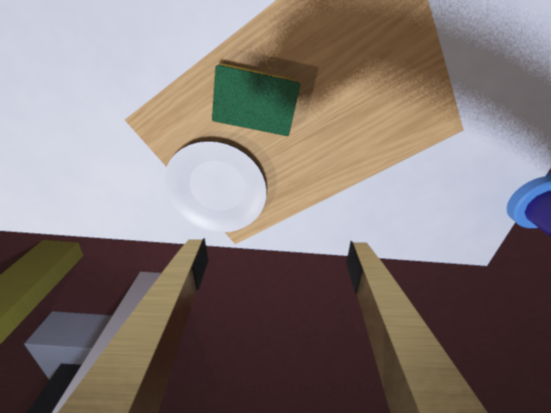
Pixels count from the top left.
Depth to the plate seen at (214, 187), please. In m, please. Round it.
around 0.45 meters
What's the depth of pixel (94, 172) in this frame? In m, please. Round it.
around 0.45 meters
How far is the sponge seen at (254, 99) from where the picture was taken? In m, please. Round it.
around 0.35 meters
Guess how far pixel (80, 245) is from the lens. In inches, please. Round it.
around 69 inches
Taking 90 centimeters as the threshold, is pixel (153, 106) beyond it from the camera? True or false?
false
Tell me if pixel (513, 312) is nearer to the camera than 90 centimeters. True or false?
false
